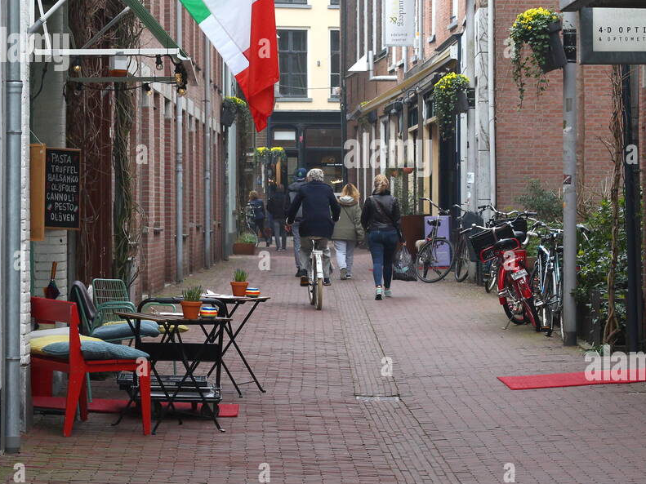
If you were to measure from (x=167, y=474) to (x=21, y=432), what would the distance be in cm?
166

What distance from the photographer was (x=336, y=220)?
20594 millimetres

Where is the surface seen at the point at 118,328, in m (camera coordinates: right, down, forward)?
(-1.56, 0.66, 10.58)

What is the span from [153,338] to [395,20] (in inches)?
829

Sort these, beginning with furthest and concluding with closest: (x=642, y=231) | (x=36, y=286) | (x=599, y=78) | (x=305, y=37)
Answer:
(x=305, y=37)
(x=599, y=78)
(x=642, y=231)
(x=36, y=286)

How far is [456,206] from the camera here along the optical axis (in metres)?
24.0

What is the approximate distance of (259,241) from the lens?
3988 cm

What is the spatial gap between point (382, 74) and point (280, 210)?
27.5 ft

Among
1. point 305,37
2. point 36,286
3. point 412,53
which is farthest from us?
point 305,37

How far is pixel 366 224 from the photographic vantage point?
20.3m

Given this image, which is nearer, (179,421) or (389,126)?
(179,421)

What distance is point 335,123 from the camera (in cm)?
5646

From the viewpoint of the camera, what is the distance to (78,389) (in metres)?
9.19

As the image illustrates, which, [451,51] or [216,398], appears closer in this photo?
[216,398]

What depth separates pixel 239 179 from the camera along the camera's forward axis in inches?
1538

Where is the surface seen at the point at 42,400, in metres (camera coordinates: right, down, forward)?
(-1.94, 1.09, 9.61)

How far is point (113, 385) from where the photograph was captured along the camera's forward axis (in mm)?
11948

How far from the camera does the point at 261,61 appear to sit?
9578mm

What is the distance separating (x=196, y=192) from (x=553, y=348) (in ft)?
47.9

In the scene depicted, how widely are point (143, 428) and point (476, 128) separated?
15.5 metres

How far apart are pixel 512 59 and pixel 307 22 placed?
38669mm

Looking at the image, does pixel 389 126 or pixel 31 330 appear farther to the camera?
pixel 389 126

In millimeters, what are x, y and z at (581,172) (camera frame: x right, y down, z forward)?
(4039, -1081, 21167)
